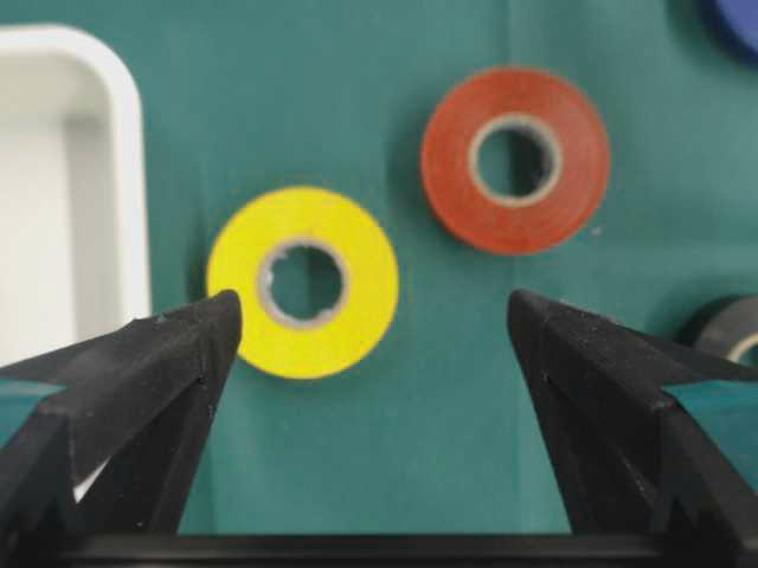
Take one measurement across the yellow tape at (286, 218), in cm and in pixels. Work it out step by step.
Real span ~ 7.8 cm
Edges: (263, 195), (348, 365)
Span in pixels = sqrt((348 - 263)**2 + (365 - 195)**2) = 190 px
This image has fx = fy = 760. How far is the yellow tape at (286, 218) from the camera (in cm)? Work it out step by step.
Depth = focal length * real span / span in pixels = 760 * 7.8 / 190 = 31.2 cm
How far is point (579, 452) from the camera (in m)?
0.13
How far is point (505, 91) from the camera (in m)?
0.31
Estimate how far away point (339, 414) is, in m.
0.33
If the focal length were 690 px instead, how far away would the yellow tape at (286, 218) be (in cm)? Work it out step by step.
Depth = focal length * real span / span in pixels = 690 * 7.8 / 190 = 28.3 cm
